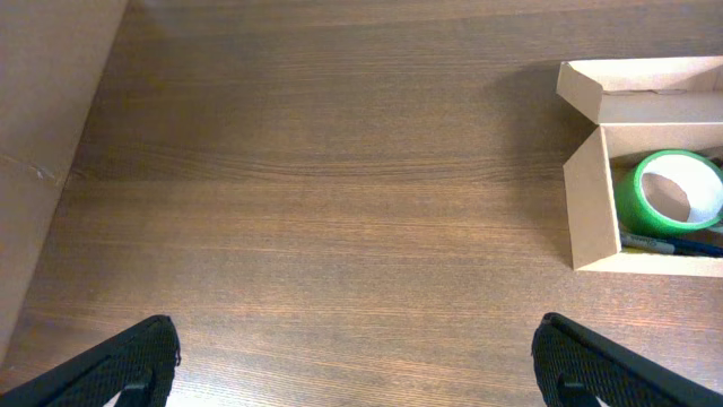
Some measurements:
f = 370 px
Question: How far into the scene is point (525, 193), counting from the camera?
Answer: 460 mm

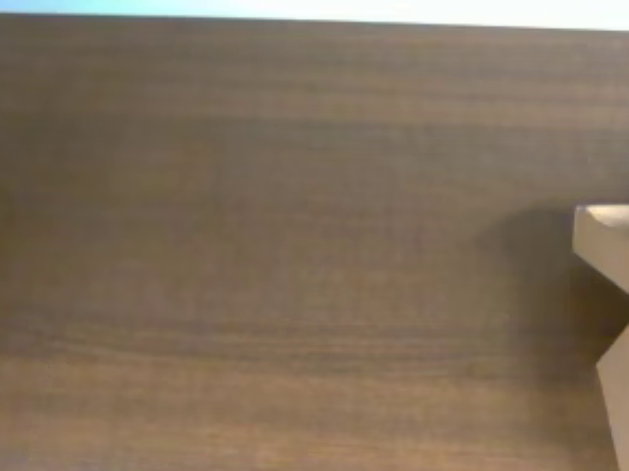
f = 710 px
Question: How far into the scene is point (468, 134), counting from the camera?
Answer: 707 mm

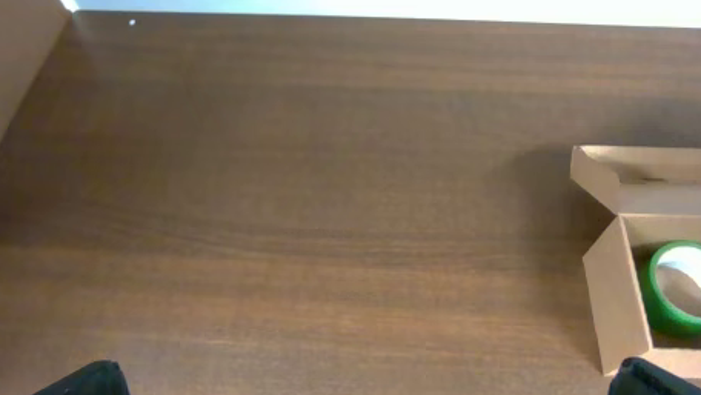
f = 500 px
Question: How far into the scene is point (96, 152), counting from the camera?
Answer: 678 mm

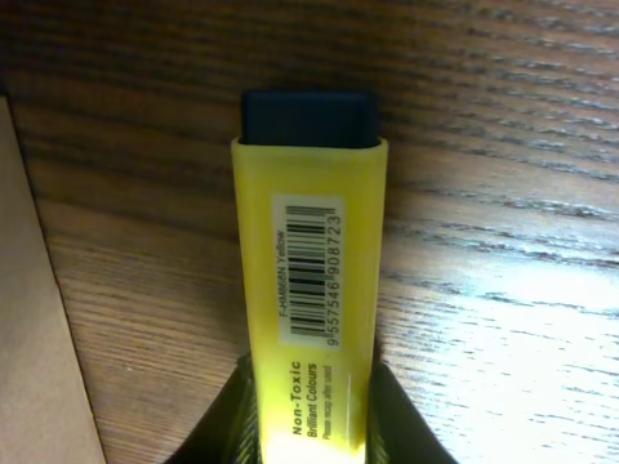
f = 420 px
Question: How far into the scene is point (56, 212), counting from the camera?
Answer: 96 mm

